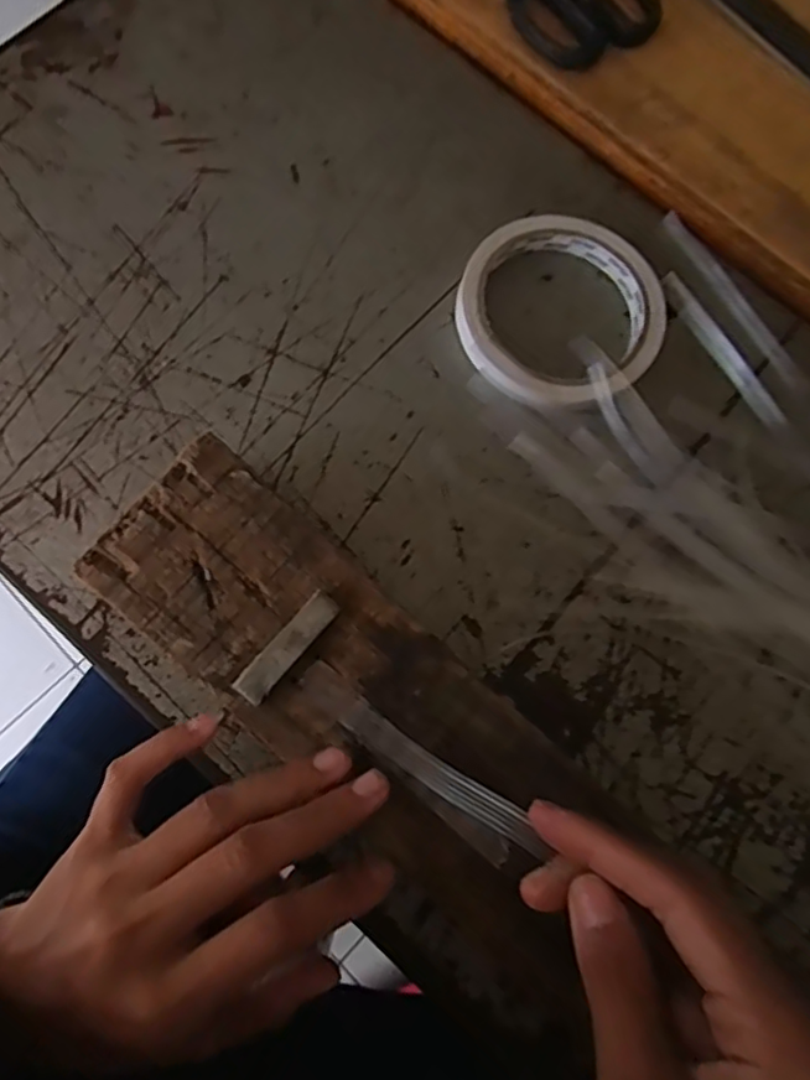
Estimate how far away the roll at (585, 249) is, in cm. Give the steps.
Edge pixels: (454, 313), (666, 313)
Physical size ≈ 10.0 cm
Size in the image = 666 − 454 = 212 px
Focal length ≈ 710 px
Depth = focal length × physical size ÷ size in the image = 710 × 10.0 ÷ 212 = 33.5 cm
